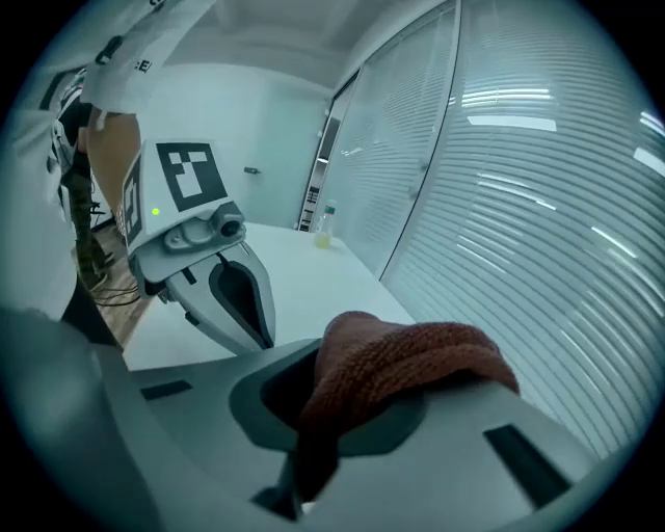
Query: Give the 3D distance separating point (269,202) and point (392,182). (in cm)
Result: I get 198.0 cm.
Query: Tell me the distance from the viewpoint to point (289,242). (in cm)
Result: 63.5 cm, roughly.
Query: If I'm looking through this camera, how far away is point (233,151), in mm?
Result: 1585 mm from the camera.
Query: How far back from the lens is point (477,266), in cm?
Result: About 29.0 cm.
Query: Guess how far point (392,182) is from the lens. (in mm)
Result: It's roughly 561 mm from the lens.
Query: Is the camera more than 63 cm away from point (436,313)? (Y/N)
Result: N
